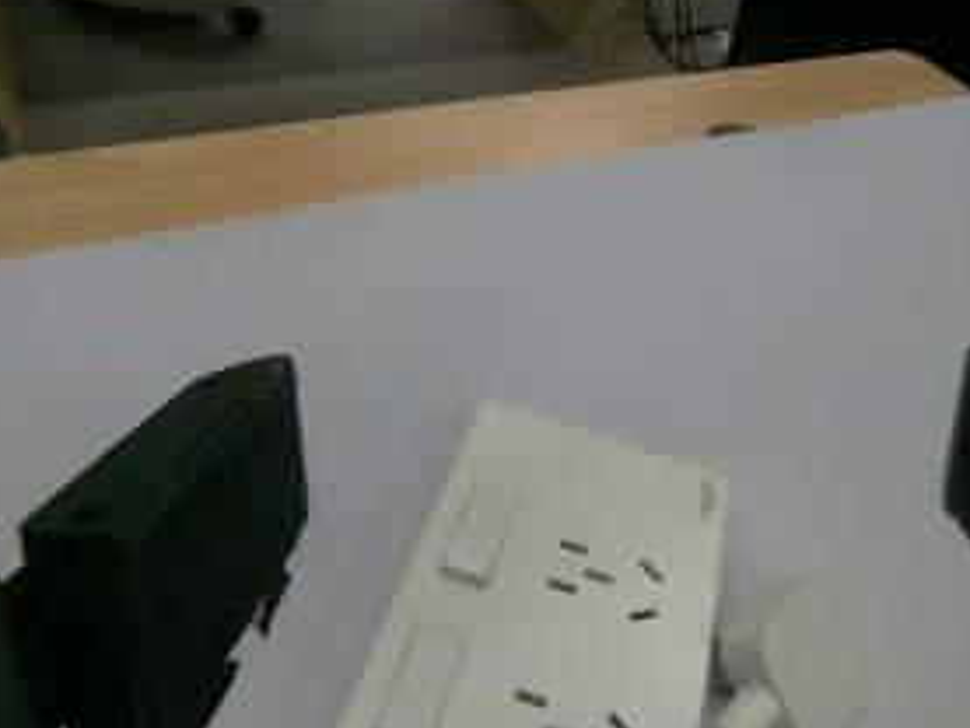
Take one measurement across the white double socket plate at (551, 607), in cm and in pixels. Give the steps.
Physical span ~ 8.4 cm
Edge pixels: (405, 580), (706, 676)
Span in the image = sqrt((706 - 405)**2 + (676 - 580)**2) = 316 px
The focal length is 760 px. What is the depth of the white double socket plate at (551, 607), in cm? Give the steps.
Depth = focal length * physical span / span in the image = 760 * 8.4 / 316 = 20.2 cm
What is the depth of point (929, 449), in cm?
30.1
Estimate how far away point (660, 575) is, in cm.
21.8
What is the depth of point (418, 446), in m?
0.264
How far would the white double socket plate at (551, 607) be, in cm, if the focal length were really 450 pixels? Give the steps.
Depth = focal length * physical span / span in the image = 450 * 8.4 / 316 = 12.0 cm
